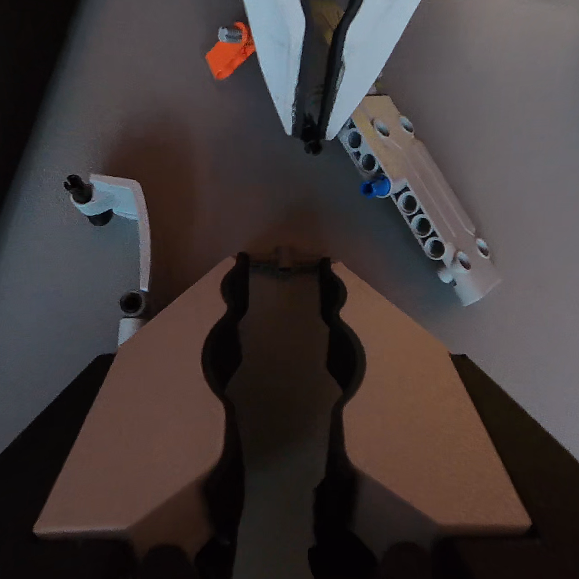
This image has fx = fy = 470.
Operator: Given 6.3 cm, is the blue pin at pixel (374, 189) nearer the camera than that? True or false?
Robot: False.
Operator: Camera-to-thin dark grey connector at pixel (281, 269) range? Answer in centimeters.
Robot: 15.4 cm.
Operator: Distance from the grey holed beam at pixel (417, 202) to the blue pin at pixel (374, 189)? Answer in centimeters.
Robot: 1.7 cm.
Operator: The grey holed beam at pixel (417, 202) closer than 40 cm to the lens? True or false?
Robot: True.
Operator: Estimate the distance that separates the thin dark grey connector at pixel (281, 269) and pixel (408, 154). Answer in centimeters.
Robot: 5.5 cm.
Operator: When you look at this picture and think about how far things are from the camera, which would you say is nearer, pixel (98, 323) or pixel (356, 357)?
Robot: Pixel (356, 357).
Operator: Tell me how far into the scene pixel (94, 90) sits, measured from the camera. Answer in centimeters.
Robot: 16.9 cm.
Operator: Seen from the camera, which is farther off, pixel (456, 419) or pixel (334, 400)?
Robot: Pixel (334, 400).
